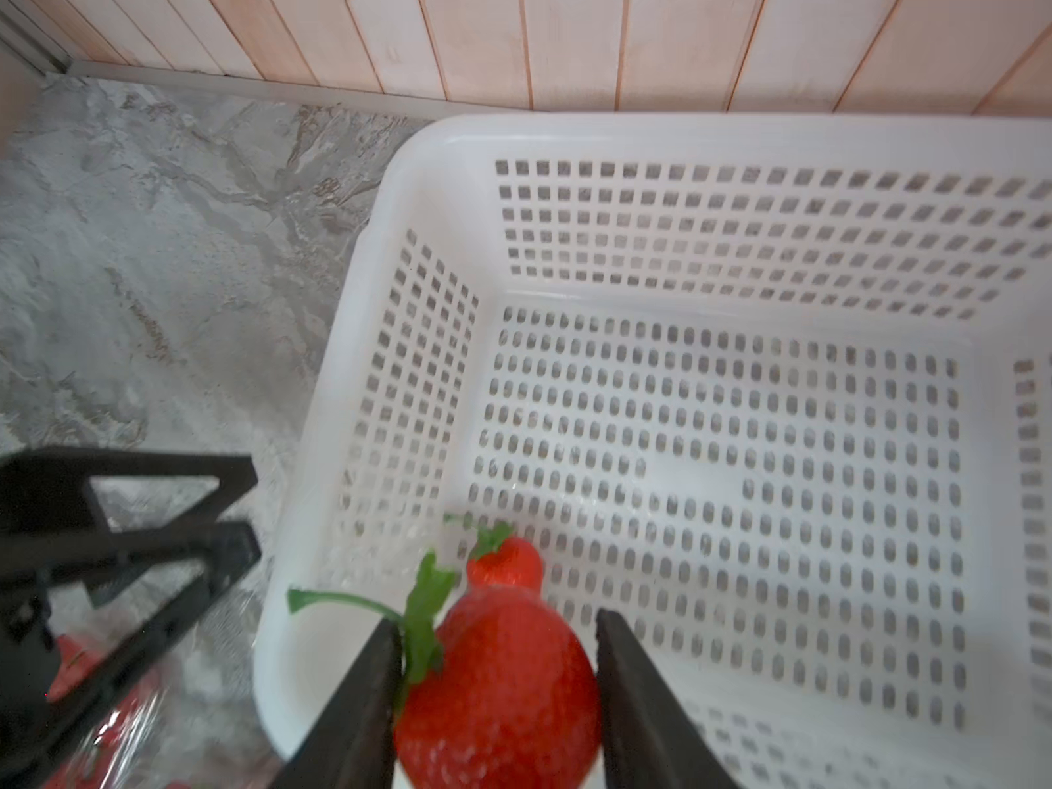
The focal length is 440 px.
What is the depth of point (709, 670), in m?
0.23
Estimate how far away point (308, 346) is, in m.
0.33
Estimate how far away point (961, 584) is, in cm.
22.0
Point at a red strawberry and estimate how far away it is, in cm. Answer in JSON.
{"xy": [504, 563], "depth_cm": 22.7}
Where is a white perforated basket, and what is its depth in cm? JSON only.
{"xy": [776, 354], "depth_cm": 26.3}
